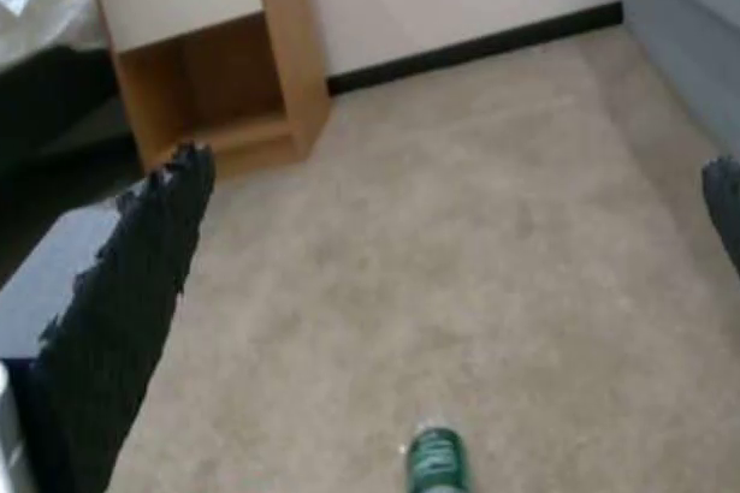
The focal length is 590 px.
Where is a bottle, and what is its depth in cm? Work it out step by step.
Position in the image: (440, 486)
Edge pixels: (407, 491), (469, 483)
Size in pixels = sqrt((469 - 407)^2 + (491 - 483)^2) = 63 px
Real size ≈ 5.3 cm
Distance = focal length * real size / size in pixels = 590 * 5.3 / 63 = 49.6 cm
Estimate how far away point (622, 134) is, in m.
1.065
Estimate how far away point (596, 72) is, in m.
1.337
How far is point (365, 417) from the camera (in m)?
0.663
